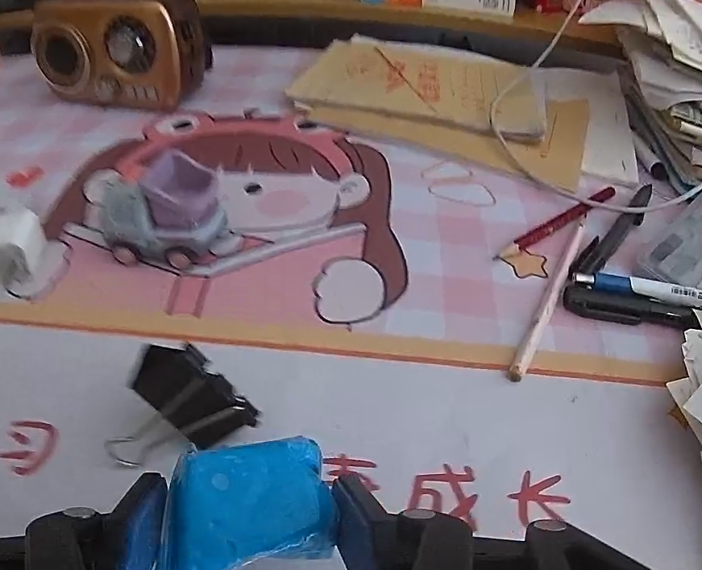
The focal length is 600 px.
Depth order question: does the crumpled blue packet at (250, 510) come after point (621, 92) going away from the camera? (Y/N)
N
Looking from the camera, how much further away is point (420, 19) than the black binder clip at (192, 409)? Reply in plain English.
31.7 centimetres farther.
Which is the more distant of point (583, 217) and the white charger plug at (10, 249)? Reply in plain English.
Point (583, 217) is the farther one.
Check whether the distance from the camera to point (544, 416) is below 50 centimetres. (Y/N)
Y
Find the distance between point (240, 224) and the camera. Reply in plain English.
31.4 centimetres, roughly.
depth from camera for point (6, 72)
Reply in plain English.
49.7 centimetres.
